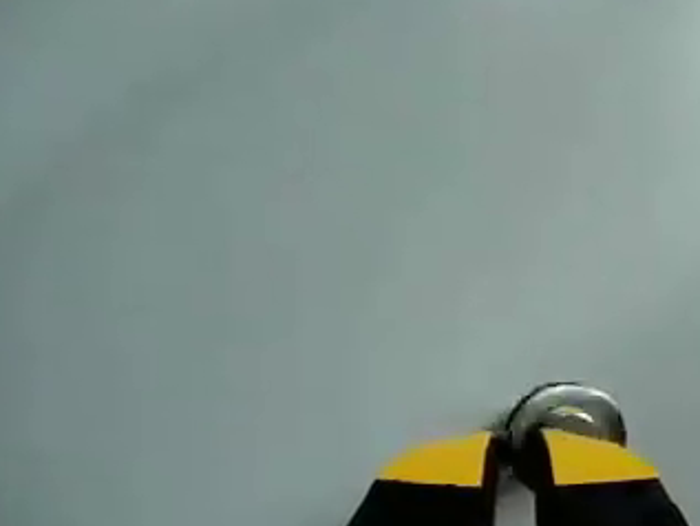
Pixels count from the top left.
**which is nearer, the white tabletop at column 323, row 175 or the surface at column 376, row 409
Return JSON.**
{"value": "surface at column 376, row 409"}

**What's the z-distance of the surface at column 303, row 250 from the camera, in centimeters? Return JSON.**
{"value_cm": 22.7}

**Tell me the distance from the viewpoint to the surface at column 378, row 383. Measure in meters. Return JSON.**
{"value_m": 0.198}

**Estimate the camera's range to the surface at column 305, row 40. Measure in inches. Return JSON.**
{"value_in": 11.0}

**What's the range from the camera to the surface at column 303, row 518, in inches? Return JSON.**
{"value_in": 7.3}

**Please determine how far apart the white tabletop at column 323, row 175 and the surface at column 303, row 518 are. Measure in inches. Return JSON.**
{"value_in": 6.4}

